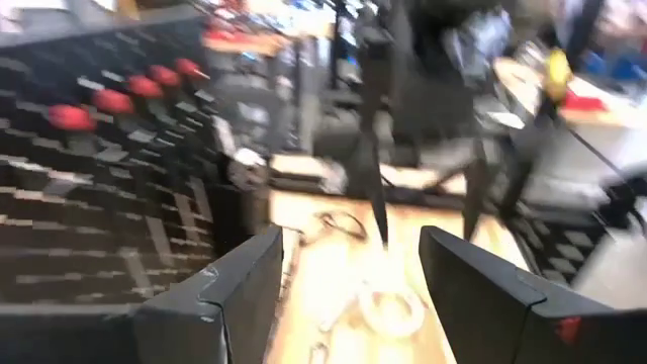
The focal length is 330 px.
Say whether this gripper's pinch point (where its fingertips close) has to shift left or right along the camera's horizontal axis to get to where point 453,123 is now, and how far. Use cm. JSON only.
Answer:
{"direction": "right", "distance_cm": 8.0}

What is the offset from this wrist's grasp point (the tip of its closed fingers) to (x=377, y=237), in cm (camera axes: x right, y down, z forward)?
(9.9, 9.1, 58.8)

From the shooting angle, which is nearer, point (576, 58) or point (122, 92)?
point (122, 92)

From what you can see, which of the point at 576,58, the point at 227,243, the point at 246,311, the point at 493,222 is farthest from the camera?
the point at 493,222

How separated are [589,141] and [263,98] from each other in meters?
3.172

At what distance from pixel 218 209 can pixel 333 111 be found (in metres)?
0.960

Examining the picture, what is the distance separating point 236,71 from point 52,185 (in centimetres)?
266.1

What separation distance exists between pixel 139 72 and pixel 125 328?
31.8 centimetres

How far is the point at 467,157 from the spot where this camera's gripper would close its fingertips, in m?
0.189

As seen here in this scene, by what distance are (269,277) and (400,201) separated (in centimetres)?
74.0

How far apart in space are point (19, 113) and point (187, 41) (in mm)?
205

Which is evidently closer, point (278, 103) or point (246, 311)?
point (246, 311)

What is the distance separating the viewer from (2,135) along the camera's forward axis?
0.187 meters

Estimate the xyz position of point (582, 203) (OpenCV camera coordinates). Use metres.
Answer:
(0.633, 0.046, 0.799)

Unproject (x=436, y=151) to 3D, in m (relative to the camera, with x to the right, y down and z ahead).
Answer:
(0.087, -0.027, 0.259)

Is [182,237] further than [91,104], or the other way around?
[182,237]

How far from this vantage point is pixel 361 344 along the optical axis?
19.43 inches

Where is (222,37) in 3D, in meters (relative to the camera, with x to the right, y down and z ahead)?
(-0.653, -0.932, 2.060)

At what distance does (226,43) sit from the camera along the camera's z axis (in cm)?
199.9

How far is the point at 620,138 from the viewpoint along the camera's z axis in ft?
10.064

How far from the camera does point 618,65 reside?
3518mm

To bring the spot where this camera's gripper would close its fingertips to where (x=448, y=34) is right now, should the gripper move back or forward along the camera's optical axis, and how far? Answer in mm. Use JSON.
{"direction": "forward", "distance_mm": 116}

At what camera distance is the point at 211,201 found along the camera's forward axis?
1.298ft

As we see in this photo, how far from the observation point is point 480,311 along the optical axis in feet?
0.241

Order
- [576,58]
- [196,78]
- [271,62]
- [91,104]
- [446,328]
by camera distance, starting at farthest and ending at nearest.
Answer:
[271,62]
[576,58]
[196,78]
[91,104]
[446,328]

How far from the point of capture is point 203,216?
38.7 centimetres

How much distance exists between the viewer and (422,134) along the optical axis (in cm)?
25.1
